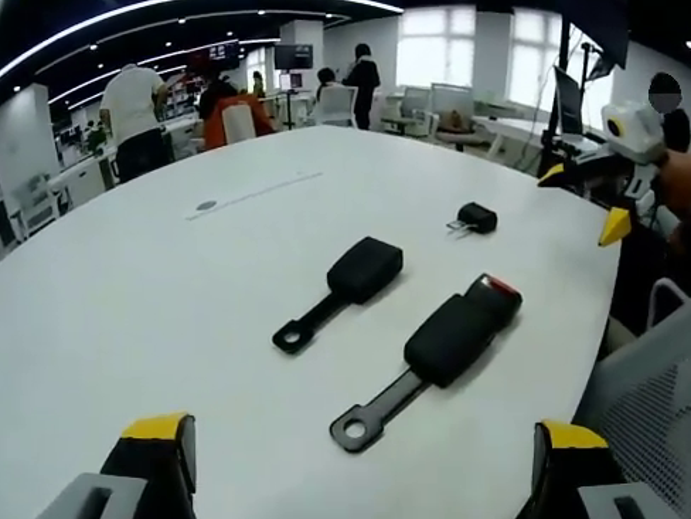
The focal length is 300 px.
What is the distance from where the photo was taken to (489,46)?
12.486 ft

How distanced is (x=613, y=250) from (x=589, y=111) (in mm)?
4362

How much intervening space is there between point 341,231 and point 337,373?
212mm

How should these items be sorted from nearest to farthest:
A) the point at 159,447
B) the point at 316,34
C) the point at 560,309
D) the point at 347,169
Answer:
the point at 159,447 < the point at 560,309 < the point at 347,169 < the point at 316,34

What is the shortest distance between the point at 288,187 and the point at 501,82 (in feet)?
17.472

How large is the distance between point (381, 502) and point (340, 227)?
0.325 m

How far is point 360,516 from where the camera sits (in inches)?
5.01

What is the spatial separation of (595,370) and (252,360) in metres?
0.310

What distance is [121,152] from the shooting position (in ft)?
5.012

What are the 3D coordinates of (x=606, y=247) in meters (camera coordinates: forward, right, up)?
(0.366, 0.441, 0.028)

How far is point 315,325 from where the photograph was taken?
25.3cm

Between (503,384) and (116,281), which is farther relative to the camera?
(116,281)

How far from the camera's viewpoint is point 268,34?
5368 mm

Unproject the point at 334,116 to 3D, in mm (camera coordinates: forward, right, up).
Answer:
(2812, -121, 1451)

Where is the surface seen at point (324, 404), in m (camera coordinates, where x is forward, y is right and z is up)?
(0.194, -0.015, -0.102)

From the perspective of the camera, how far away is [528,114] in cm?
388.6

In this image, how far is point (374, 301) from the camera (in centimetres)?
28.2

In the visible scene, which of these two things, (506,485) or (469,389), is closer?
(506,485)

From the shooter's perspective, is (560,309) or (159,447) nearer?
(159,447)

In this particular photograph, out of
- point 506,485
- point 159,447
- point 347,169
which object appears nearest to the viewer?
point 159,447

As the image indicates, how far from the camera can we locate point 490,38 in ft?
12.196

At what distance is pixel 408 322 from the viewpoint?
10.19 inches
